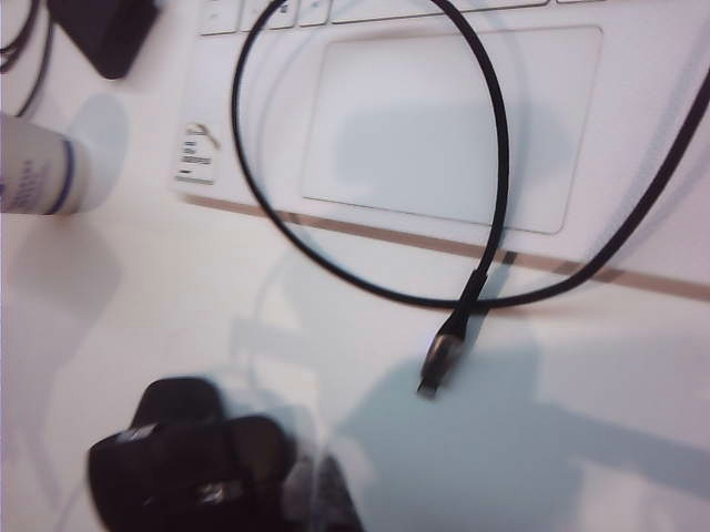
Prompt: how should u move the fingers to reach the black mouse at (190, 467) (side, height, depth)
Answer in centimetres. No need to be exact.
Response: 6 cm to the left / 10 cm down / 7 cm forward.

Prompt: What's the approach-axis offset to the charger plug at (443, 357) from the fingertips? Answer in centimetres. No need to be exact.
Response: Roughly 7 cm.

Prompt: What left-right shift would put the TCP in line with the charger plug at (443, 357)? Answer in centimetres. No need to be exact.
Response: 4 cm to the right.

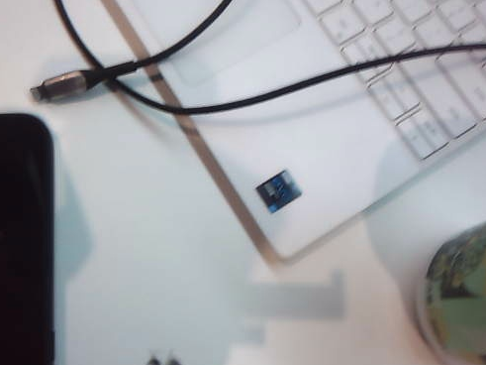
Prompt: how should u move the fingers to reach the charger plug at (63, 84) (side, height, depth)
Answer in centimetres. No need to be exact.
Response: 6 cm to the left / 1 cm up / 14 cm forward.

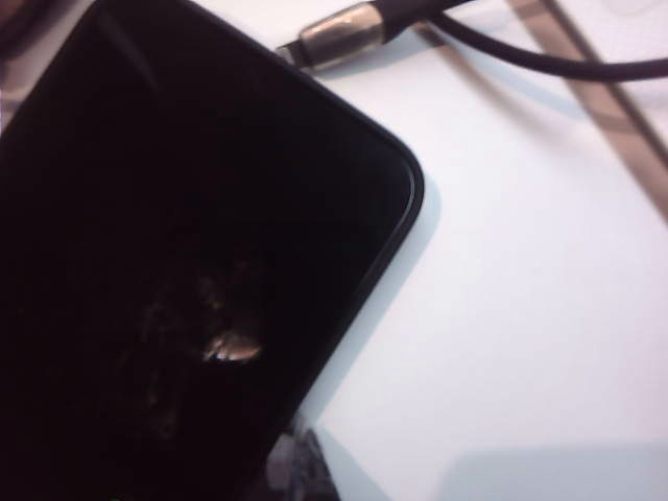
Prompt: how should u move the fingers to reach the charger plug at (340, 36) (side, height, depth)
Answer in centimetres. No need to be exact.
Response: 1 cm to the right / 7 cm up / 6 cm forward.

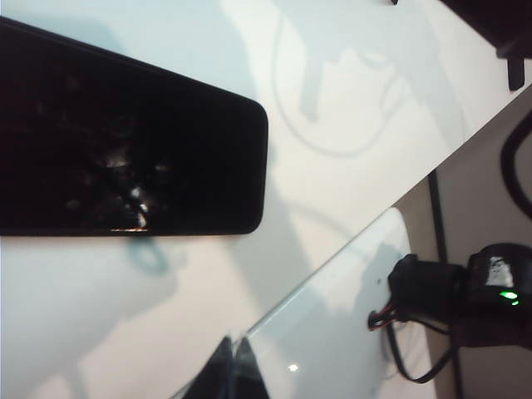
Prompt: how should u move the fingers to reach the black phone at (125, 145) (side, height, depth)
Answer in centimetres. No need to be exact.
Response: 6 cm to the left / 2 cm up / 9 cm forward.

